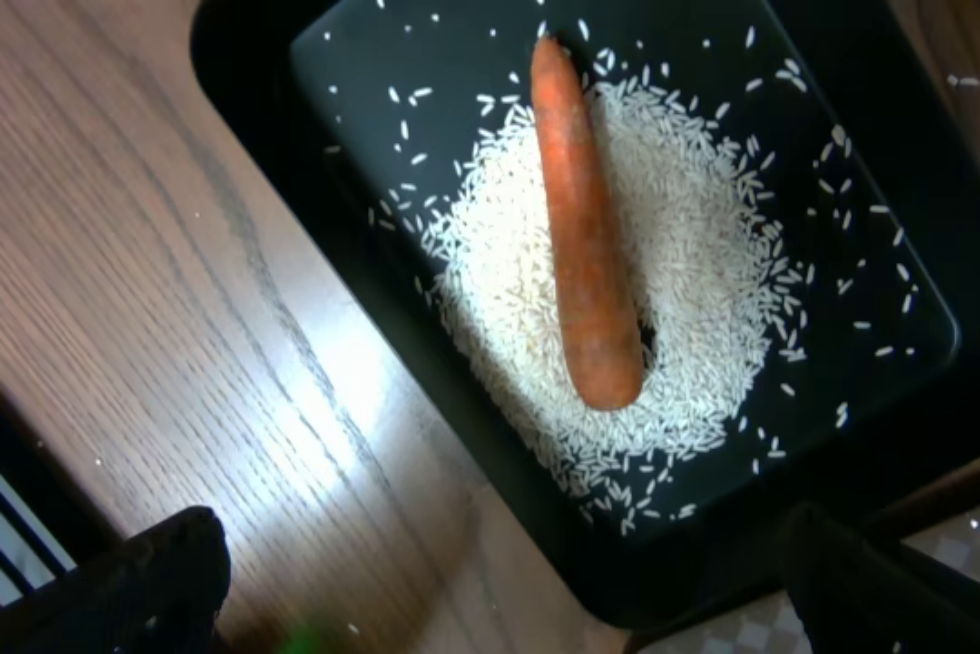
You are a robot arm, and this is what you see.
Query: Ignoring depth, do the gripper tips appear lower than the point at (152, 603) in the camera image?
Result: No
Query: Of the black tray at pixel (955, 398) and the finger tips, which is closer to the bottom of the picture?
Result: The finger tips
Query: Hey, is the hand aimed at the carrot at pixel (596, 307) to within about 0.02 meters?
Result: No
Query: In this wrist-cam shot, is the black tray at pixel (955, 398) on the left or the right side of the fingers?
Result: right
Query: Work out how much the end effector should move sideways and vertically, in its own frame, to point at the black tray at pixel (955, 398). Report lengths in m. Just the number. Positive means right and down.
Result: 0.173, 0.049
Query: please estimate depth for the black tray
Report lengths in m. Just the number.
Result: 0.220
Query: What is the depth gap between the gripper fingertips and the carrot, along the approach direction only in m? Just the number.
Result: 0.118
